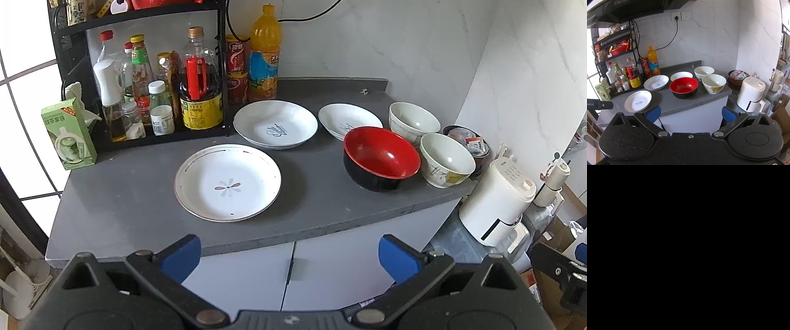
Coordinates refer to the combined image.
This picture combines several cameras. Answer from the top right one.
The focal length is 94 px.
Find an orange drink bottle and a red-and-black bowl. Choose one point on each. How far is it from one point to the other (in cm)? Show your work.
Orange drink bottle: pixel (653, 61), depth ≈ 71.7 cm
Red-and-black bowl: pixel (684, 87), depth ≈ 59.8 cm
Gap across the image ≈ 33.9 cm
Depth gap = 71.7 − 59.8 = 11.9 cm
Distance = √(gap across the image² + depth gap²) = √(33.9² + 11.9²) = 35.9 cm
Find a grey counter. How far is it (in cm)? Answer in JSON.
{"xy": [665, 100], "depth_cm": 54.8}
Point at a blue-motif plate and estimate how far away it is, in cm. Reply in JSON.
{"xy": [656, 82], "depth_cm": 72.1}
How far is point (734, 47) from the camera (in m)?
1.036
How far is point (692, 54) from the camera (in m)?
0.909
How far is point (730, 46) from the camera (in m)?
1.008
